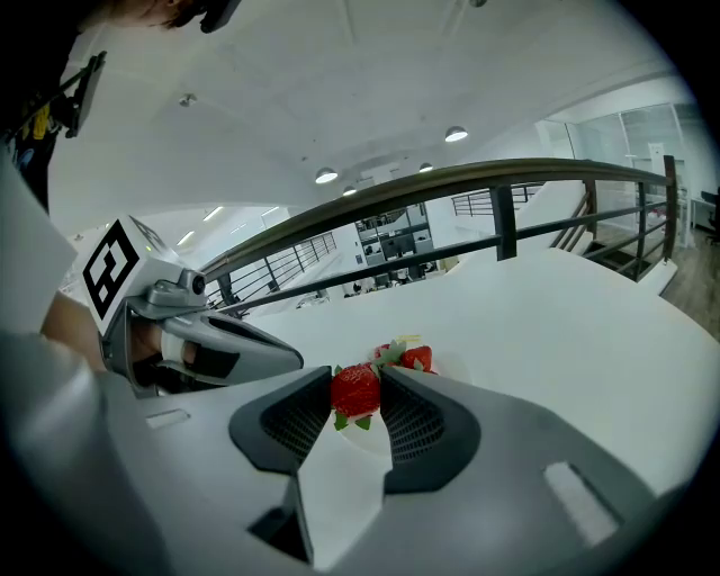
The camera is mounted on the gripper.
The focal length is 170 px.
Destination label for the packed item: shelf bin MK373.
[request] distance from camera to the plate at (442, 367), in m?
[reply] about 0.17 m
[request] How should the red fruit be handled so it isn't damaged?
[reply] Hold it gently with light pressure, because it is soft and bruises easily.
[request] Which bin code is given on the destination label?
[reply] MK373
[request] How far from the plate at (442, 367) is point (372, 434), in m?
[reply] about 0.10 m
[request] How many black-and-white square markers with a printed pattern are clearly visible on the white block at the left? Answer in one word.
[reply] One
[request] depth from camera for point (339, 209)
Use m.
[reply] about 0.46 m
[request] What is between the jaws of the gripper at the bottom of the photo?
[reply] A red strawberry
